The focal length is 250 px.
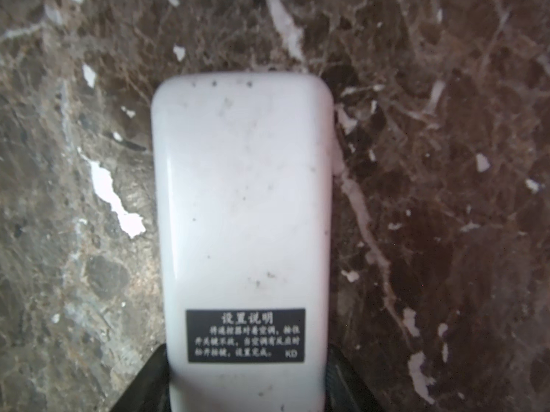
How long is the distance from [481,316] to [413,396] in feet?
0.129

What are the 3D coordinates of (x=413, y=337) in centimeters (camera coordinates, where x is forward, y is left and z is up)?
(10.2, -5.3, -4.8)

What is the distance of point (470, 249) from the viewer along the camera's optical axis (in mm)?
102

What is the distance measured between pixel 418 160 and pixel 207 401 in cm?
10.7

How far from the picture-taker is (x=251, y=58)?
9.0cm

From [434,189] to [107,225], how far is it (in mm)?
123

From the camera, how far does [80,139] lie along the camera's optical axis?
8.5cm

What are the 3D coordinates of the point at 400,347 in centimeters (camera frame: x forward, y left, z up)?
(10.1, -4.8, -5.2)

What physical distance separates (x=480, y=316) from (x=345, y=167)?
75 millimetres

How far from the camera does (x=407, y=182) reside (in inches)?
3.86

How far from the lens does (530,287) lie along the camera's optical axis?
10.5 centimetres

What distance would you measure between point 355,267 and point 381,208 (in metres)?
0.023

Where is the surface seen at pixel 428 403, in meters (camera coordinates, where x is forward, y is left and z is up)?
(0.104, -0.061, -0.074)

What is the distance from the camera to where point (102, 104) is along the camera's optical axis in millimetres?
85

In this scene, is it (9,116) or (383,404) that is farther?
(383,404)

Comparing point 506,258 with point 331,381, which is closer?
point 331,381

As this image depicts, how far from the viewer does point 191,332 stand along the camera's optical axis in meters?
0.072

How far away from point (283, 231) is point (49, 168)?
0.090m

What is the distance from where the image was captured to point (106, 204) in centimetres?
8.7

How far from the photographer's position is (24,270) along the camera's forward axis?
0.278 ft
